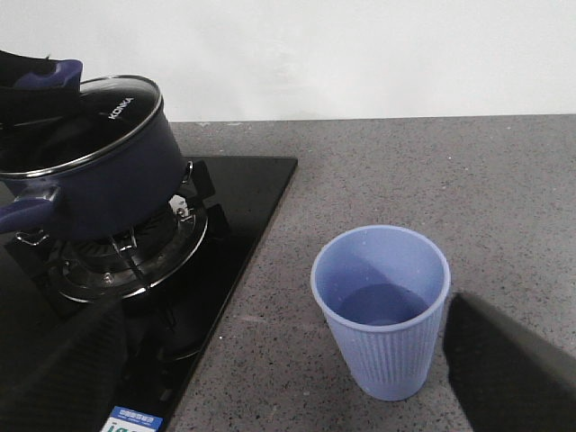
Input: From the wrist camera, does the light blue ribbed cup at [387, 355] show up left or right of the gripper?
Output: right
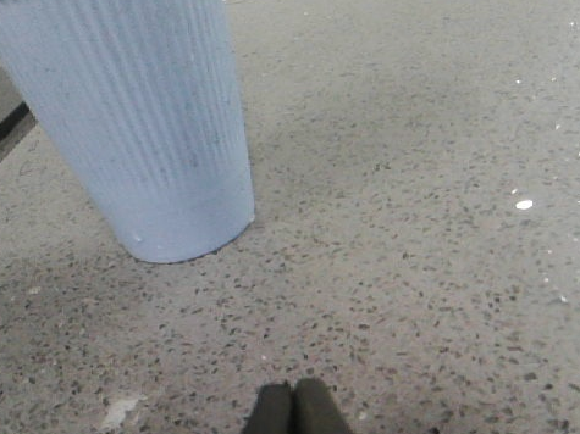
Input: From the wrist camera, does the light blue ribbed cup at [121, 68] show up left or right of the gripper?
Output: left
